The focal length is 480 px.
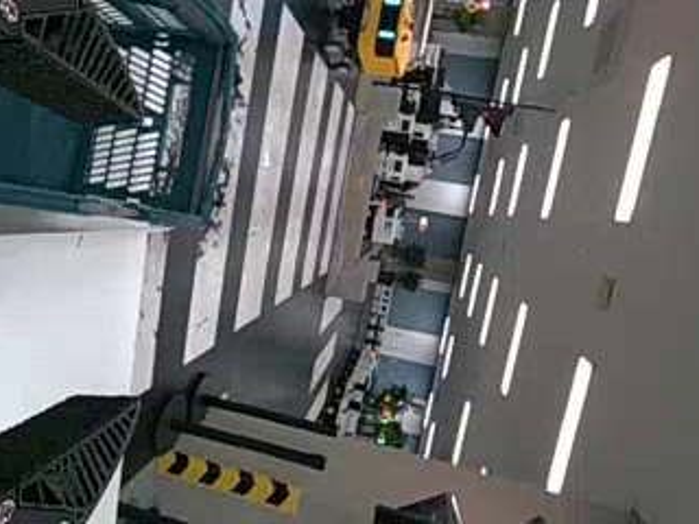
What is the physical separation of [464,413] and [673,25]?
698.4 cm

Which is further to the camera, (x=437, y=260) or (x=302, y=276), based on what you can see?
(x=437, y=260)

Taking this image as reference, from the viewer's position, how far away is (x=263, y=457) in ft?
8.882

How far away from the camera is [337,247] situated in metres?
6.912

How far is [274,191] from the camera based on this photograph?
3.628 m

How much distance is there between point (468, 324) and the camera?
1086.8cm

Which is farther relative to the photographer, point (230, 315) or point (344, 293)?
point (344, 293)

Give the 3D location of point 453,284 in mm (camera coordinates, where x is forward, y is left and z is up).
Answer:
(15119, -3221, -721)

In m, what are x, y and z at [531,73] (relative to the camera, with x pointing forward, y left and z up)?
(9.123, -3.427, 3.577)

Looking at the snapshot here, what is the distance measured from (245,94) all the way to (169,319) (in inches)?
53.80

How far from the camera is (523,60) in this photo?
10.361m

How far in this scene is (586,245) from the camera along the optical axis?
15.193 feet

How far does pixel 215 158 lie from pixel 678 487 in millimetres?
3105

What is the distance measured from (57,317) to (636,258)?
152.61 inches

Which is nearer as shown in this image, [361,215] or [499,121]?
[499,121]

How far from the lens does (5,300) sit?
1.444ft

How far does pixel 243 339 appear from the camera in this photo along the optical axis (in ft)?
11.748

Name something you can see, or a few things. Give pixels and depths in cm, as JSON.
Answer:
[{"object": "crate", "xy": [18, 147], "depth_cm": 41.9}]
